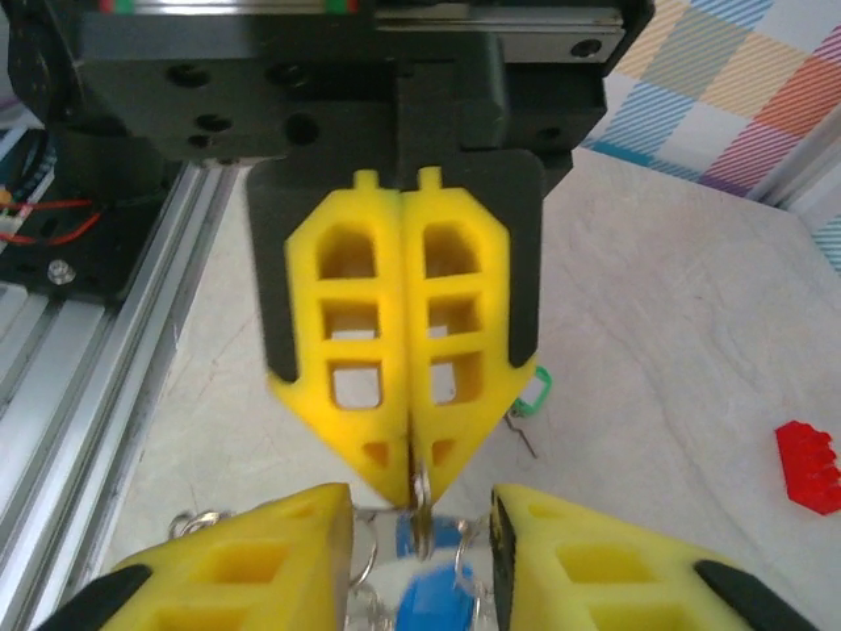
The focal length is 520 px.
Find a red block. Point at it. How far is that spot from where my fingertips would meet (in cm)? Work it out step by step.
Where the fingertips would meet: at (422, 512), depth ~ 9.3 cm
Red block: at (808, 464), depth ~ 38.7 cm
Forward = object depth - fingertip depth = 38.7 - 9.3 = 29.4 cm
Right of the fingertips ~ 29.7 cm
Down from the fingertips ~ 7.6 cm
Straight-line distance = sqrt(forward**2 + right**2 + down**2) = sqrt(29.4**2 + 29.7**2 + 7.6**2) = 42.5 cm
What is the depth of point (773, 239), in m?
0.638
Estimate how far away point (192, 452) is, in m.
0.270
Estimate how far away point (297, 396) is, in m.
0.092
